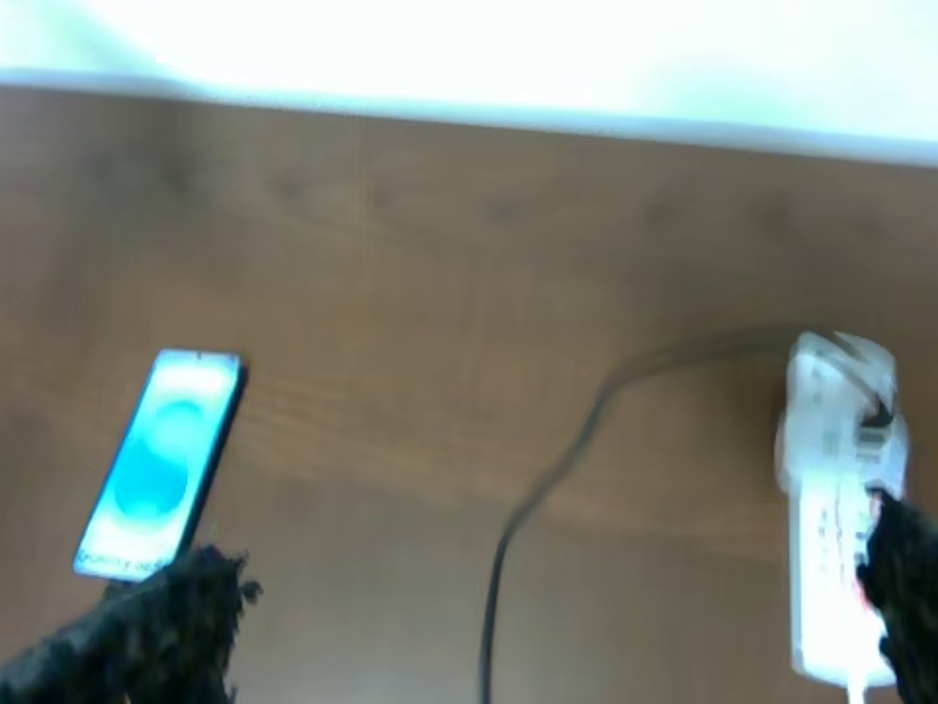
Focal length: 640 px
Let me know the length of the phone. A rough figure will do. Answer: approximately 170 mm
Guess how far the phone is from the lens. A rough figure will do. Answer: approximately 438 mm
